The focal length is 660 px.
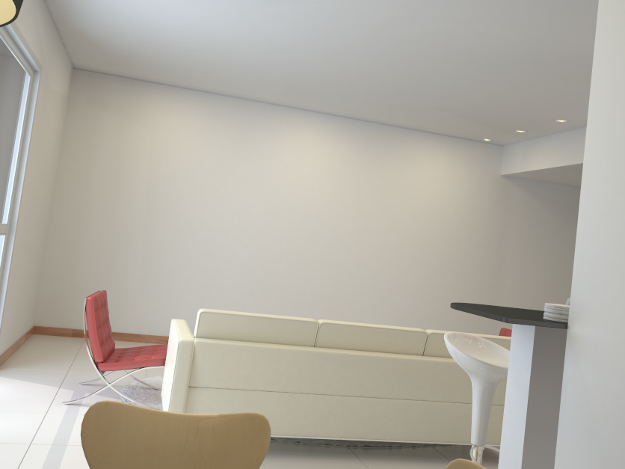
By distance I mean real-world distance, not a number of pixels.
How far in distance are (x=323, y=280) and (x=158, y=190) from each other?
2.41 m

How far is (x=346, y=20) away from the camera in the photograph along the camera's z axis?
5130 mm

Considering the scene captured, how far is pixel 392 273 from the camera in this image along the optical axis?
355 inches

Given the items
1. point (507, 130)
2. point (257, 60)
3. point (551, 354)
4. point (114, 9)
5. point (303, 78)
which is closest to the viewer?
point (551, 354)

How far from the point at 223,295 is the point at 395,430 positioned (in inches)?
169

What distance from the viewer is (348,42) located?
18.6 ft

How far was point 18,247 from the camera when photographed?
6.15 m

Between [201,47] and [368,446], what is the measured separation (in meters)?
3.99

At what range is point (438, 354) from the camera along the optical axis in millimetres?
4633

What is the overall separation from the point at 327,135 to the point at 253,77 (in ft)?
5.66

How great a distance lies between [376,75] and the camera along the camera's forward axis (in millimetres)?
6589

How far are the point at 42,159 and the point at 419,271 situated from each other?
5.00 metres

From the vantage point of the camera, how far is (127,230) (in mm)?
8163

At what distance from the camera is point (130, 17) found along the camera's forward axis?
5.77m

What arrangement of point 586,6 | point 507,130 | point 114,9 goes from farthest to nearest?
point 507,130
point 114,9
point 586,6

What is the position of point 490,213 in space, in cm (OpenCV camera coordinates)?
(255, -30, 939)

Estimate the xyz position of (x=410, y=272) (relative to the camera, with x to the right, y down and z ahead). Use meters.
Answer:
(1.34, 0.52, 9.09)

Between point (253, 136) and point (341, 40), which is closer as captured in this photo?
point (341, 40)

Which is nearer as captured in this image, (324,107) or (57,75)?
(57,75)

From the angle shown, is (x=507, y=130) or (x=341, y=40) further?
(x=507, y=130)

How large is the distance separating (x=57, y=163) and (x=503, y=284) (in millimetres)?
6151

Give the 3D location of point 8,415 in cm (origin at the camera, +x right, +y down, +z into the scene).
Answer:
(-208, 124, 467)

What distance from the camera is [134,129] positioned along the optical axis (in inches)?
322
